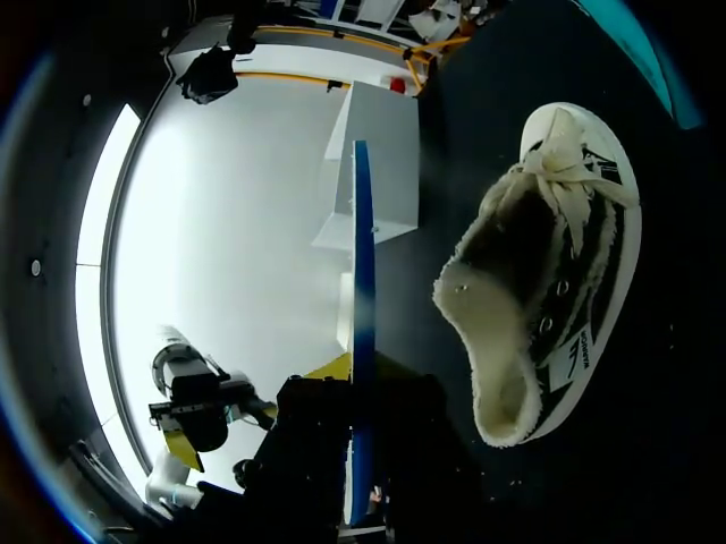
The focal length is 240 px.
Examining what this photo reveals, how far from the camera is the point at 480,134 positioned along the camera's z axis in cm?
23.8

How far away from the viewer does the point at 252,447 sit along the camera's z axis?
1285 mm

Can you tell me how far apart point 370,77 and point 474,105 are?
215.9 cm

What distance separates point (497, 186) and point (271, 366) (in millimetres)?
1650

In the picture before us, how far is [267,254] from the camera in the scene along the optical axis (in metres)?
1.45

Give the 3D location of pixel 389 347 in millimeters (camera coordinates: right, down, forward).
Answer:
(48, 151, 444)

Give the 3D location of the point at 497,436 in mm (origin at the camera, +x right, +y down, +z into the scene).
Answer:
(98, 124, 124)

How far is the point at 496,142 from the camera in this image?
0.702ft

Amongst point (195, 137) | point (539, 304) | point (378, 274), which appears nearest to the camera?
point (539, 304)

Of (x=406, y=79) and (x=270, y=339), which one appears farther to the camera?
(x=406, y=79)

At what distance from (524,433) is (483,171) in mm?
262

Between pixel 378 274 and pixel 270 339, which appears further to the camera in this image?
pixel 270 339

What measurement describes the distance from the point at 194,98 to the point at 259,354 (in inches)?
66.57

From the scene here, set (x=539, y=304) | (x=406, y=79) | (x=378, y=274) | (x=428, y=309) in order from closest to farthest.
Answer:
(x=539, y=304) < (x=428, y=309) < (x=378, y=274) < (x=406, y=79)

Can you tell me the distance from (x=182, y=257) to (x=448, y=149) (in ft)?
5.49

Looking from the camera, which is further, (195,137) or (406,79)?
(406,79)

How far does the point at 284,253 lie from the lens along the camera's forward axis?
4.864 ft

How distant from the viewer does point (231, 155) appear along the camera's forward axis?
136.8cm

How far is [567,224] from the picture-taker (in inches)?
3.05

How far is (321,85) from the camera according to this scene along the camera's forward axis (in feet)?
5.08

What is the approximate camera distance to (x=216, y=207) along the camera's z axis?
134.6cm

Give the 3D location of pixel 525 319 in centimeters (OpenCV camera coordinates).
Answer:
(6.8, 2.1, 8.3)

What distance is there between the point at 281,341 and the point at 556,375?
158.0 centimetres
